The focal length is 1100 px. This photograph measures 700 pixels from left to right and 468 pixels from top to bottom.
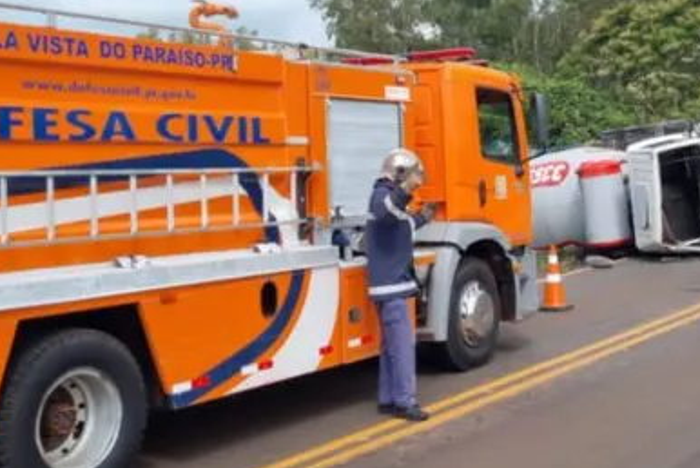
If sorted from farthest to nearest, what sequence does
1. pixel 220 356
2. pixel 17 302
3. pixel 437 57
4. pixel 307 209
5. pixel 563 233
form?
pixel 563 233, pixel 437 57, pixel 307 209, pixel 220 356, pixel 17 302

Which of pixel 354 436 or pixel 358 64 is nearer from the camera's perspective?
pixel 354 436

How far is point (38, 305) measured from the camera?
6.14 metres

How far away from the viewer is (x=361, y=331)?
8.48 metres

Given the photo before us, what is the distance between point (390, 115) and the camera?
942 centimetres

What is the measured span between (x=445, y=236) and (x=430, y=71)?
1639 mm

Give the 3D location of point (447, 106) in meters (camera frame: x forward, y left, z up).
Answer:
(9.81, -0.87, 1.15)

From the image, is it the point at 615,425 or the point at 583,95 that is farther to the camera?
the point at 583,95

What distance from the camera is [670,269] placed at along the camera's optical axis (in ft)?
55.7

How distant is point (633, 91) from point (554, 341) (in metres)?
26.6

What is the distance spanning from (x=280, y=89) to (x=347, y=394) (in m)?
2.48

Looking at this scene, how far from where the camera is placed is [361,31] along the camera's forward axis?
56577 millimetres

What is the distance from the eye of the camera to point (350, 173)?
898 centimetres

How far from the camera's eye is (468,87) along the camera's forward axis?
1008 centimetres

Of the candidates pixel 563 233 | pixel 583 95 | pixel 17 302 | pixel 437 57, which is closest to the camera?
pixel 17 302

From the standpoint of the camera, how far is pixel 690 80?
36.1 meters

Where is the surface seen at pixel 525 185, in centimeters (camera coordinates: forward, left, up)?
(1098, -176, 48)

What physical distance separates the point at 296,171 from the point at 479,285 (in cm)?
220

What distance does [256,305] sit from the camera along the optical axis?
7.53 m

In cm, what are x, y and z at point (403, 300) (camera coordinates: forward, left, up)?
(804, -39, -48)

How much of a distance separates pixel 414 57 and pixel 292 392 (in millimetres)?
3313

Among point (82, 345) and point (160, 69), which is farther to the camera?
point (160, 69)

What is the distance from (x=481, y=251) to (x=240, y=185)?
2740 millimetres
